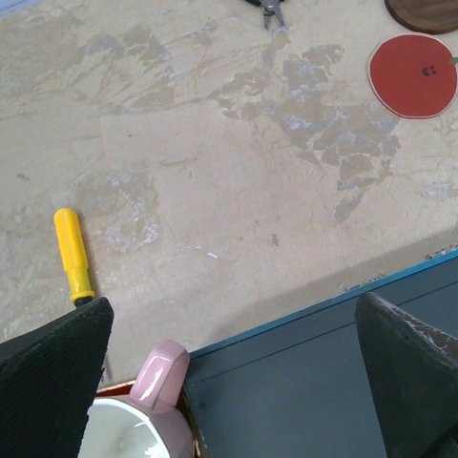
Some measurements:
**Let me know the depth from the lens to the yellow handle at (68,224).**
34.2 cm.

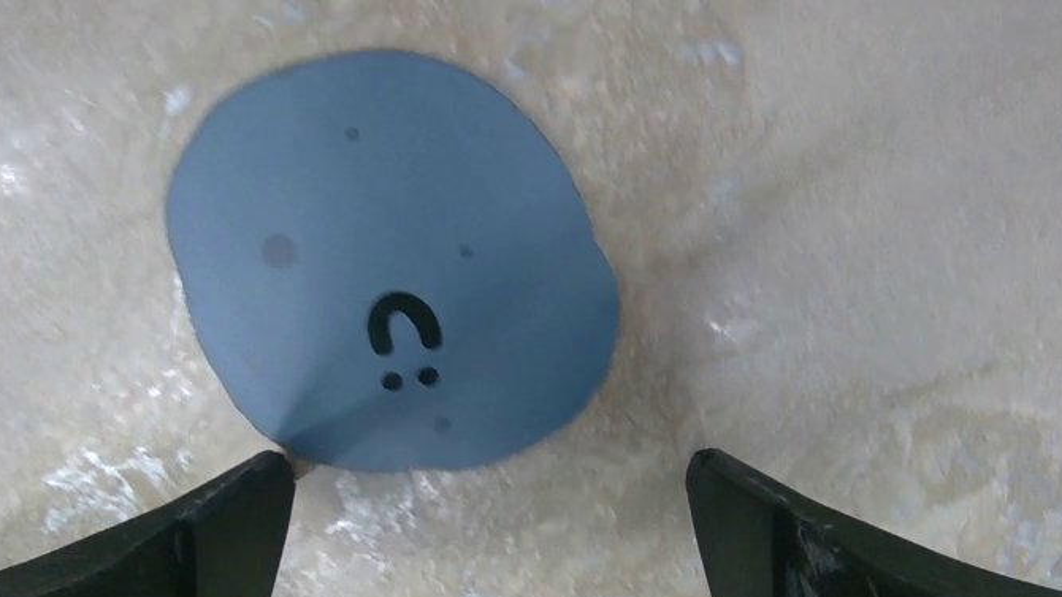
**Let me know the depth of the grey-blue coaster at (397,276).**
13.6 cm.

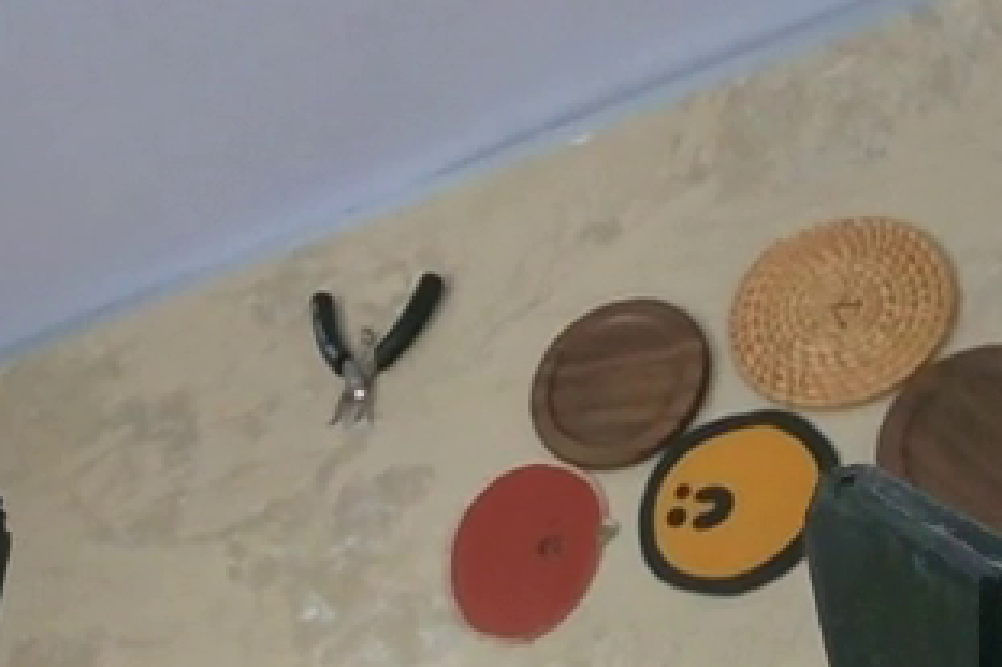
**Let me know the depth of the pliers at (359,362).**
75.5 cm.

